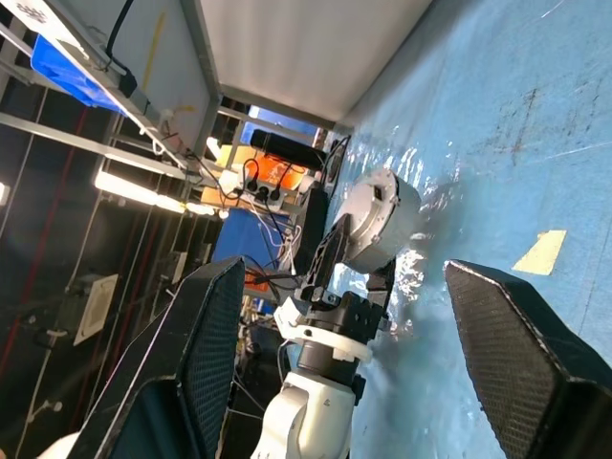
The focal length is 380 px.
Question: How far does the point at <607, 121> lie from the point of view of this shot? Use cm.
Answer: 18.4 cm

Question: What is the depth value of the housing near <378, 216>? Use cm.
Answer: 31.1 cm

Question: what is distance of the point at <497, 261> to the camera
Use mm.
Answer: 232 mm

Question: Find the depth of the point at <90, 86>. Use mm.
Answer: 553 mm

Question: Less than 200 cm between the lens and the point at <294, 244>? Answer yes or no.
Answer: yes

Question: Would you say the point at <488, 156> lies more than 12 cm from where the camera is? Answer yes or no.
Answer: yes

